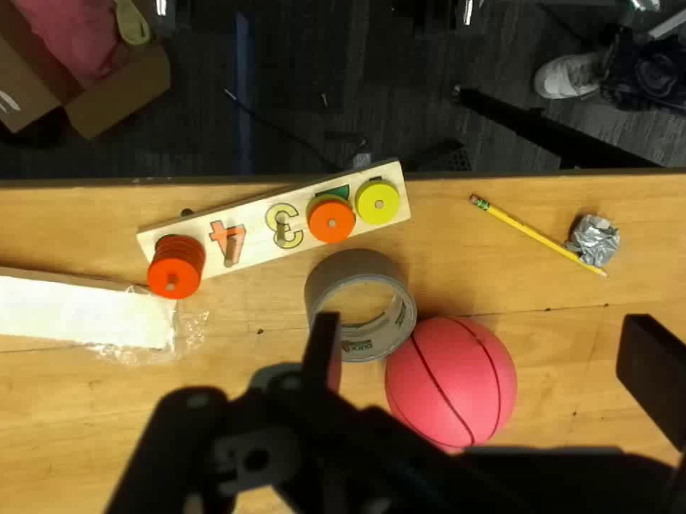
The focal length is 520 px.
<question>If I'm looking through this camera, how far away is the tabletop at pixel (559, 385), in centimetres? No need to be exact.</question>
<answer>The tabletop at pixel (559, 385) sits 58 cm from the camera.</answer>
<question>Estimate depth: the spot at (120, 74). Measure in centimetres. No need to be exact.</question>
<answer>From where the picture was taken, the spot at (120, 74) is about 103 cm away.</answer>
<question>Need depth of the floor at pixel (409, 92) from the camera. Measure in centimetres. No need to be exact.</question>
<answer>The distance from the camera to the floor at pixel (409, 92) is 123 cm.</answer>
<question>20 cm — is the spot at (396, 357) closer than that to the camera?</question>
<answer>Nope.</answer>
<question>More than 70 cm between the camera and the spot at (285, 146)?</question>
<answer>Yep.</answer>
